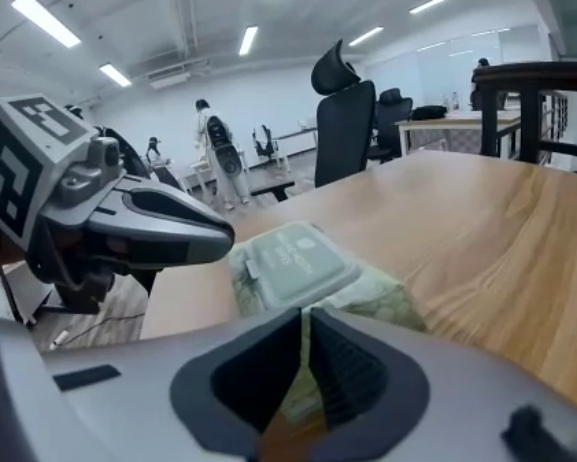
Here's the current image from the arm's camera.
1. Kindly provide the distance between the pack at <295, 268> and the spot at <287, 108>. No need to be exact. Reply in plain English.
approx 227 inches
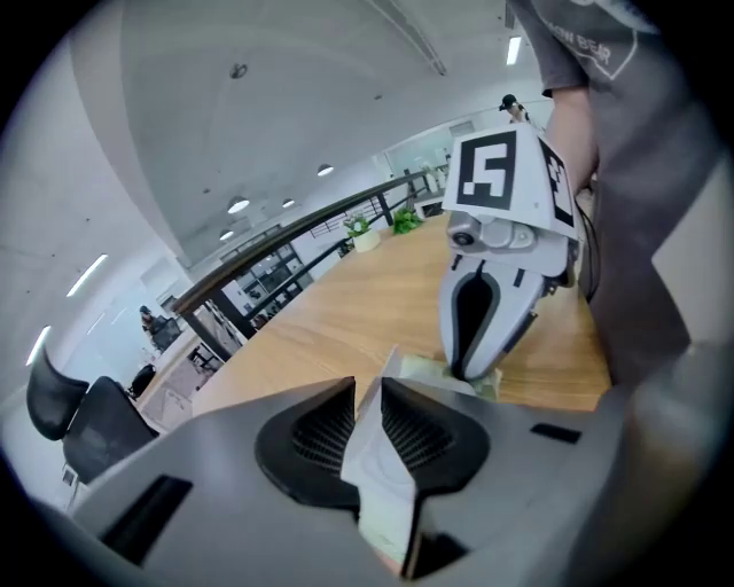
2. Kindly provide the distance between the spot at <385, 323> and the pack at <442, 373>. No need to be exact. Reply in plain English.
approx 7 inches
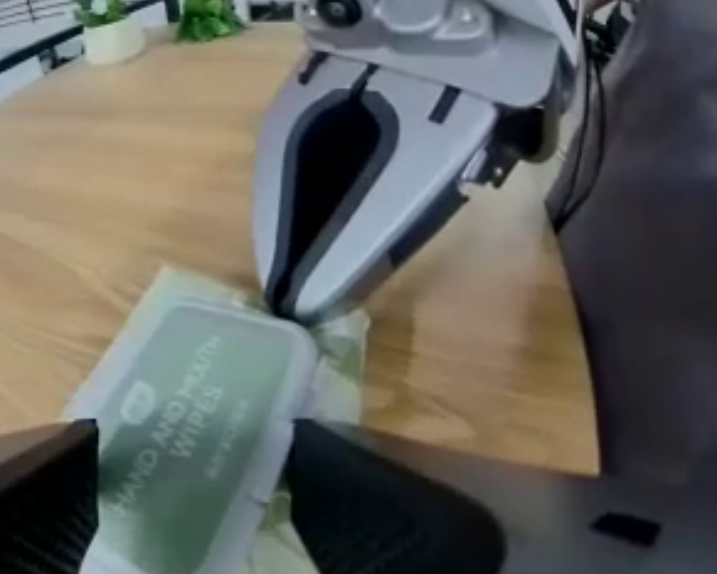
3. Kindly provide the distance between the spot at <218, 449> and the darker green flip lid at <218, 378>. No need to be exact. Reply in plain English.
approx 1 inch
